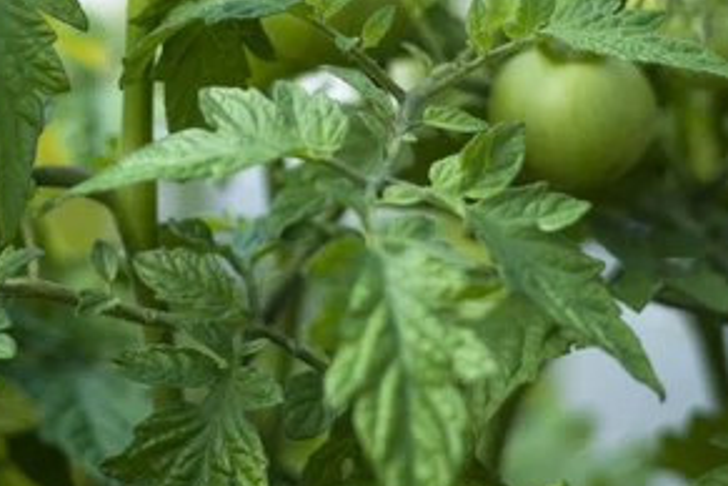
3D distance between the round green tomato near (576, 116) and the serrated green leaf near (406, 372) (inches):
7.9
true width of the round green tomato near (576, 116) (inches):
2.0
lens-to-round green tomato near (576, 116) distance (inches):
31.1
